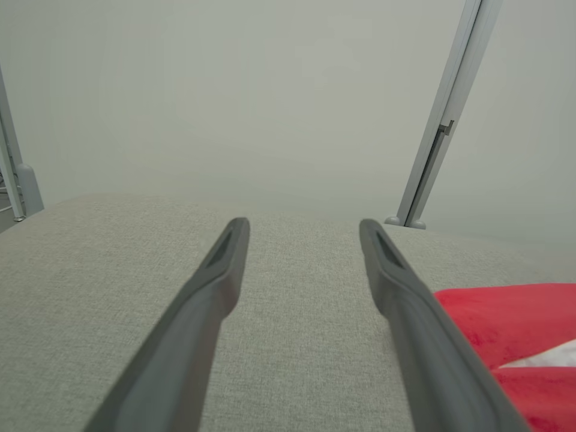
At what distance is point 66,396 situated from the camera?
20.0 cm

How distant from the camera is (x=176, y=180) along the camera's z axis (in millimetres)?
774

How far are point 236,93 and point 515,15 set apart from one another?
0.593m

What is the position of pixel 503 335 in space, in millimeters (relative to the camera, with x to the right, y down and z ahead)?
(170, 96, 217)

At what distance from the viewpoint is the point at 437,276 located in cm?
33.7

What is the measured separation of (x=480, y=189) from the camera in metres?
0.695

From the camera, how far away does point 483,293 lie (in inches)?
10.42

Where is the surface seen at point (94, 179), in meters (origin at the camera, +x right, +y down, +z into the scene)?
(-0.508, -0.096, 0.802)

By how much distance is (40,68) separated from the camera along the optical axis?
67.4cm

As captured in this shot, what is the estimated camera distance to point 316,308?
280 millimetres

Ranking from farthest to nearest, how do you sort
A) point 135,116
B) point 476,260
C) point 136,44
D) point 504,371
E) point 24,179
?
point 24,179 > point 135,116 > point 136,44 > point 476,260 > point 504,371

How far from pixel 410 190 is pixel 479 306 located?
515mm

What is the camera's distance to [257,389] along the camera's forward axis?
0.213 meters

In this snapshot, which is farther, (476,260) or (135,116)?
(135,116)

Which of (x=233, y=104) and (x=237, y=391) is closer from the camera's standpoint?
(x=237, y=391)

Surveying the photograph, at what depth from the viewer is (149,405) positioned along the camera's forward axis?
54 mm

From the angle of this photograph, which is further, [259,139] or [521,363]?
[259,139]

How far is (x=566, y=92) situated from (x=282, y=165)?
2.157 feet

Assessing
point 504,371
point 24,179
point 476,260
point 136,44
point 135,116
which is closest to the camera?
point 504,371

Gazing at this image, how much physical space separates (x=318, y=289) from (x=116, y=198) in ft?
1.160

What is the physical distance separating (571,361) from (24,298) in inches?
17.71

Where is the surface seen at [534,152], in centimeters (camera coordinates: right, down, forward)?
(58.5, -15.0, 63.3)

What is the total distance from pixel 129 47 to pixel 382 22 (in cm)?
53.1
